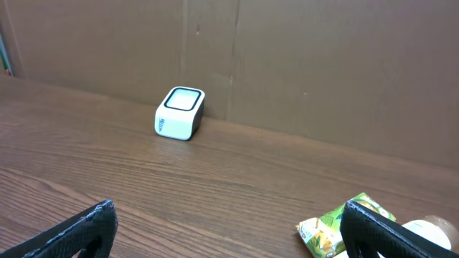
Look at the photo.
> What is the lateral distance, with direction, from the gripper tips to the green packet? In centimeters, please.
right: 11.0
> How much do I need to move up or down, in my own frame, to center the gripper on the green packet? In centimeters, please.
down: 16.0
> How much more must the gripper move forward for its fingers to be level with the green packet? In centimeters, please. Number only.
13.5
